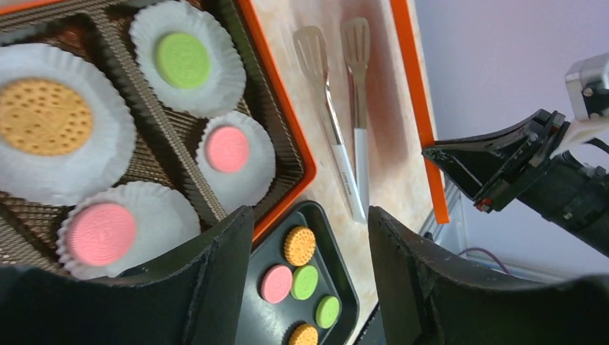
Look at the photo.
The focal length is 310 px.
Input: If a printer prints this photo starting from its top edge, which of the pink cookie near <102, 229> or the orange cookie near <45, 111> gets printed first?
Output: the orange cookie
Input: If you index the photo as a matrix with rows counted from the top, does the orange cookie near <45, 111> sit in an earlier row than the pink cookie near <102, 229>?
Output: yes
